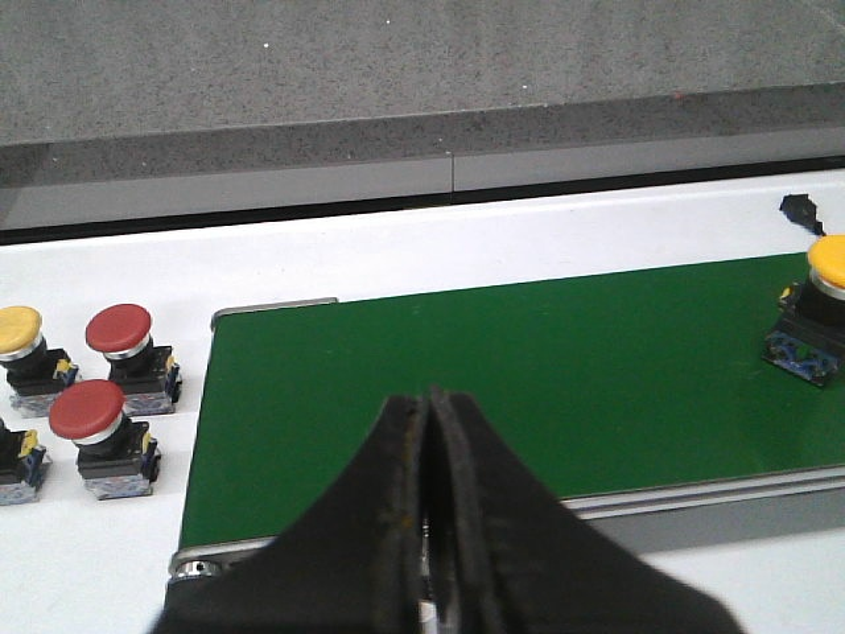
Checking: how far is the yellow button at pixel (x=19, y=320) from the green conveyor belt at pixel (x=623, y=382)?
~14.2 in
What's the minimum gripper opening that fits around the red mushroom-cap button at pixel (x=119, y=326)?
~1.5 in
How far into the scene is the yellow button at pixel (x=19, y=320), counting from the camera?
~15.7 in
